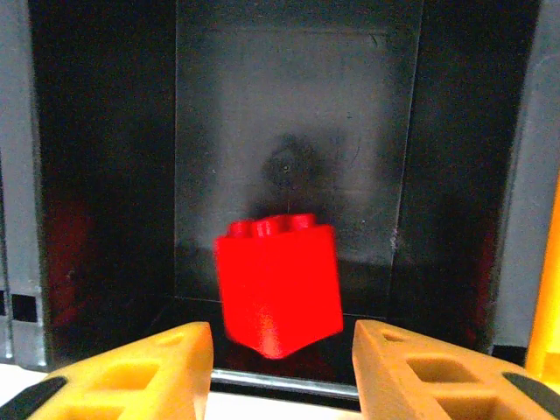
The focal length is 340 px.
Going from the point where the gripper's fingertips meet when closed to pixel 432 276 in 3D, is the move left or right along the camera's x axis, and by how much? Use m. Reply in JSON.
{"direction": "right", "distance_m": 0.046}

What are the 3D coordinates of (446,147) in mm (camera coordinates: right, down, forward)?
(50, -19, 101)

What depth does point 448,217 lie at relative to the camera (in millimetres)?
95

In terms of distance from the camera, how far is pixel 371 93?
0.453ft

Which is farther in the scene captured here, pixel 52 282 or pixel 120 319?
pixel 120 319

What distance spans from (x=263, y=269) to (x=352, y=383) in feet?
0.167

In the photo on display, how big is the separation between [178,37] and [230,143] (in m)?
0.049

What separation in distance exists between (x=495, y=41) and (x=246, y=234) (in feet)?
0.278

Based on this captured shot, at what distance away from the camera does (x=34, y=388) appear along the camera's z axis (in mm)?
60

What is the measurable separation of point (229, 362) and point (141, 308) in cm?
3.9

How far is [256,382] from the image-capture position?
119 mm

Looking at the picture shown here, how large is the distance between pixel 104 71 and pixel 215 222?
0.076 m

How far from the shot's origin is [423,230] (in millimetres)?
115

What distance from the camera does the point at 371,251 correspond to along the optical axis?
150 mm

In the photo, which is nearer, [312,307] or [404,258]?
[312,307]

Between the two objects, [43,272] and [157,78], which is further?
[157,78]

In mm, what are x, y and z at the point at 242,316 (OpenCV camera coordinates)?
(-11, 35, 116)

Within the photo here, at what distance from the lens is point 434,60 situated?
0.115 metres

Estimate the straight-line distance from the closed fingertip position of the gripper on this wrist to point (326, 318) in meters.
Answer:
0.026

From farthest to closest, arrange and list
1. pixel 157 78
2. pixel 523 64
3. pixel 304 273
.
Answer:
pixel 157 78 > pixel 304 273 > pixel 523 64

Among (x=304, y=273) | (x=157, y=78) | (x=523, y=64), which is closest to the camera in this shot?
(x=523, y=64)

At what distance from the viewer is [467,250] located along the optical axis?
8.3cm

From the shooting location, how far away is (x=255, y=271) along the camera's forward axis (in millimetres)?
109

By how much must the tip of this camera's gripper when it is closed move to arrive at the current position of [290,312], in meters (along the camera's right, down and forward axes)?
(0.003, -0.003, 0.015)

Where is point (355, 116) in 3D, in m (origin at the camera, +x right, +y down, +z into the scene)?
(0.033, -0.039, 0.140)

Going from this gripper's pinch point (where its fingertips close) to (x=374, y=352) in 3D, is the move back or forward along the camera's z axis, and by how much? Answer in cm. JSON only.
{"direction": "back", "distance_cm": 1.8}

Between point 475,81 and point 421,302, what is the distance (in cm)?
6.7
